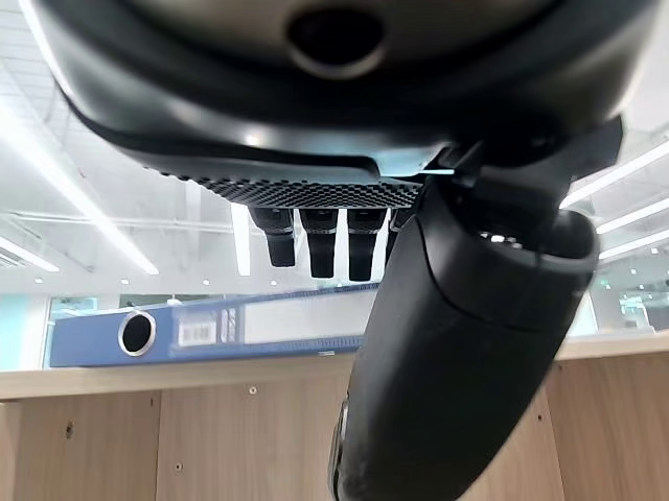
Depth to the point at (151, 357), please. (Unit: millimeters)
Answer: It's 208 mm away.
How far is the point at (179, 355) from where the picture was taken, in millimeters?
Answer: I'd say 207 mm.
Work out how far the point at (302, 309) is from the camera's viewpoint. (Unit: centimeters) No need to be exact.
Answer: Somewhere near 19 cm.
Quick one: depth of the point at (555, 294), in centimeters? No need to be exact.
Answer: Depth: 6 cm.
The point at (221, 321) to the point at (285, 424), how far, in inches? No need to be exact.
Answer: That's roughly 13 in.
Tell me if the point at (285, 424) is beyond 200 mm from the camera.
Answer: Yes.
